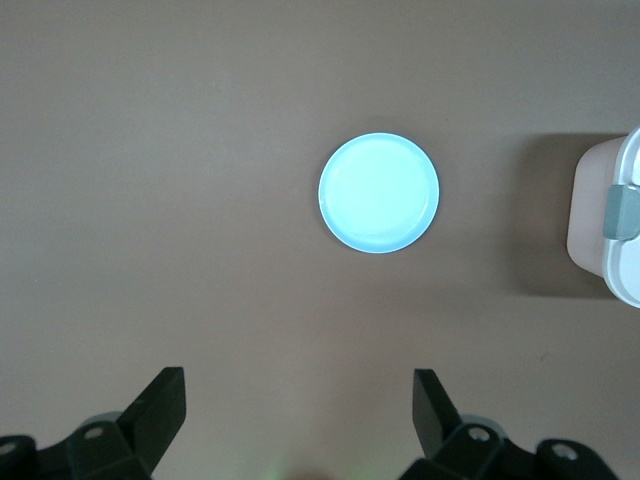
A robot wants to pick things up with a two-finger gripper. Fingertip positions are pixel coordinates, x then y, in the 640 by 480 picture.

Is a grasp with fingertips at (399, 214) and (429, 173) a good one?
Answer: No

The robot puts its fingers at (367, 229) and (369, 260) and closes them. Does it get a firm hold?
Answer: Yes

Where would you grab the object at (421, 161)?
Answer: [[388, 193], [439, 195]]

